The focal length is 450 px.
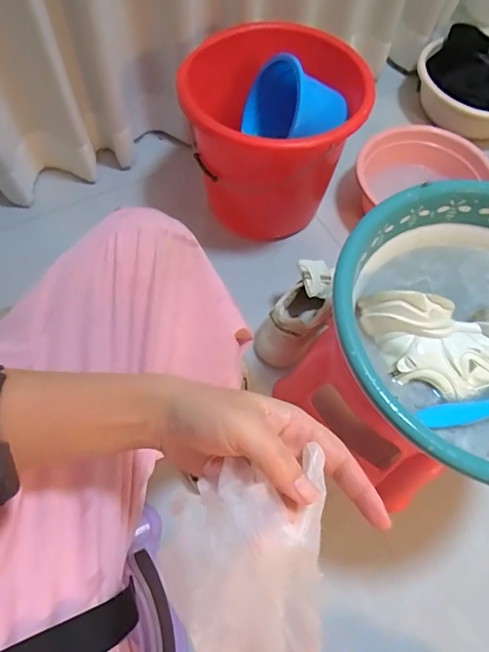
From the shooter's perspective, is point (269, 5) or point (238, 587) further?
point (269, 5)

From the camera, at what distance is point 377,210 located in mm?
551

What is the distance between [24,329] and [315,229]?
30.84 inches

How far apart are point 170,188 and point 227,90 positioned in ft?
0.929

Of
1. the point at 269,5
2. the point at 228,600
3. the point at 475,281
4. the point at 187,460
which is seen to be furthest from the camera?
the point at 269,5

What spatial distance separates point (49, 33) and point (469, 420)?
0.793m

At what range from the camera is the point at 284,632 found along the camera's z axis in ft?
0.779

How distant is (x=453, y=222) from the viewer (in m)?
0.610

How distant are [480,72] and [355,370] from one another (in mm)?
1109

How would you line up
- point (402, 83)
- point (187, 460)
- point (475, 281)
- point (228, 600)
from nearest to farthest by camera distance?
1. point (228, 600)
2. point (187, 460)
3. point (475, 281)
4. point (402, 83)

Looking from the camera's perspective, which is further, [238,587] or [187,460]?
[187,460]

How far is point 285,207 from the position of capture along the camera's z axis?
2.904 ft

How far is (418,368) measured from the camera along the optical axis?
0.528 m

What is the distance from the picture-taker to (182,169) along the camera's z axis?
109.2 cm

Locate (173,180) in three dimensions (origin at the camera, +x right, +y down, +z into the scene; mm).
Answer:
(-173, -353, 1101)

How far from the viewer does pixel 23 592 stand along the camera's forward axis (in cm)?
30.3

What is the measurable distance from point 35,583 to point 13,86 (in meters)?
0.827

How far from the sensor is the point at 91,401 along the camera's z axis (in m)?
0.289

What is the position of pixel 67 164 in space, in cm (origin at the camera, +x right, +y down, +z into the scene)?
(-39.2, -35.8, 100.3)

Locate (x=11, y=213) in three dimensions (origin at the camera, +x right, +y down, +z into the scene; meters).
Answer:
(-0.503, -0.244, 0.978)

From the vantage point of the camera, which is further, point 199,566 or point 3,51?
point 3,51

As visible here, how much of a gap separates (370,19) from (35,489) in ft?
4.253

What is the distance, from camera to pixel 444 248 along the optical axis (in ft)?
2.049
